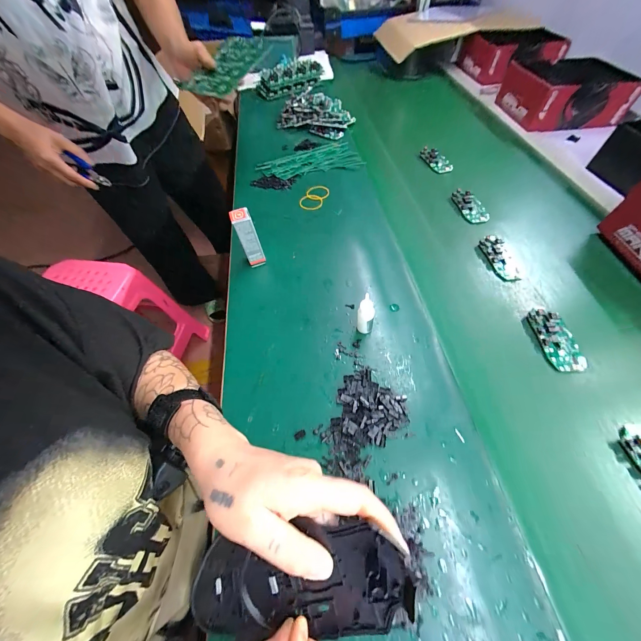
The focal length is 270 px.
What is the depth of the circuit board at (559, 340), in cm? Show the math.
Endpoints: (537, 308), (573, 373)
True size ≈ 10.1 cm
Size in pixels = √((573 - 537)² + (373 - 308)²) = 74 px
Distance from the camera = focal length × true size / size in pixels = 270 × 10.1 / 74 = 36.9 cm
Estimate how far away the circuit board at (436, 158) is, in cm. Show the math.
Endpoints: (423, 147), (448, 172)
True size ≈ 8.2 cm
Size in pixels = √((448 - 423)² + (172 - 147)²) = 35 px
Distance from the camera = focal length × true size / size in pixels = 270 × 8.2 / 35 = 63.3 cm
